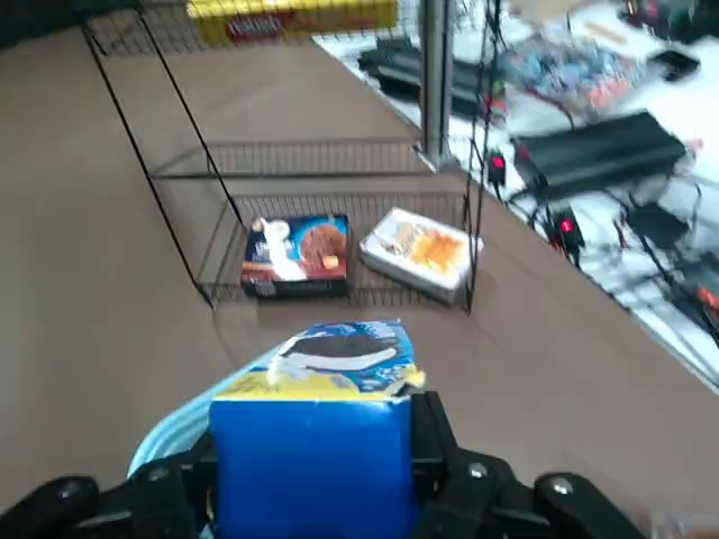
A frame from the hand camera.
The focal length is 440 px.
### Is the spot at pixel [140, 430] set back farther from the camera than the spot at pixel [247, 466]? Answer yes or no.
yes

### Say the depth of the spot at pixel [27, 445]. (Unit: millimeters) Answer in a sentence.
That's 578 mm.

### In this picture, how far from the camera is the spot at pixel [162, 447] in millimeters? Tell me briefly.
Maybe 380 mm.

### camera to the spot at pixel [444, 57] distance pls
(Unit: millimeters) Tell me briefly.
Around 659 mm.

